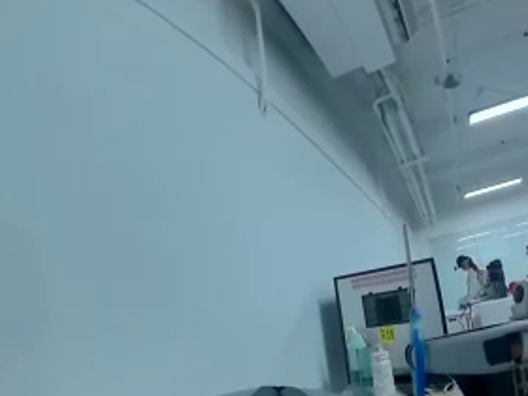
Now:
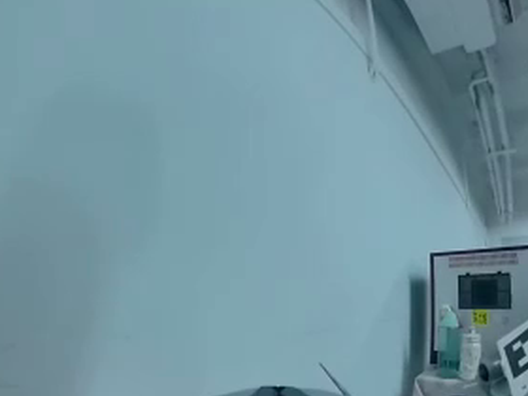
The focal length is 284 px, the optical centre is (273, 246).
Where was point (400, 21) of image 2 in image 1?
[301, 49]
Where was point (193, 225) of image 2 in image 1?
[53, 301]
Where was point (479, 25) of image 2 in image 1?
[378, 46]
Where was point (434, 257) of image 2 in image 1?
[337, 280]
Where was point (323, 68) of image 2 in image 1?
[201, 113]
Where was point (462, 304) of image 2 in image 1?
[369, 323]
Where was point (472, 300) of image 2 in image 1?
[378, 318]
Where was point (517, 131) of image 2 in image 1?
[427, 140]
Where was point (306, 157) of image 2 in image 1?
[178, 209]
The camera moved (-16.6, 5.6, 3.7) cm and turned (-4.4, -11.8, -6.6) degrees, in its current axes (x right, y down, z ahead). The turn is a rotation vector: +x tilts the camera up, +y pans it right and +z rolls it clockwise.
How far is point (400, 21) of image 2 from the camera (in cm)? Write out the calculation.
In image 1: (301, 49)
Lens distortion: too large to triangulate
Depth ≈ 189.4 cm
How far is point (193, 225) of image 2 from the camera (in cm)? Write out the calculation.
In image 1: (53, 301)
Lens distortion: too large to triangulate
Depth ≈ 46.8 cm
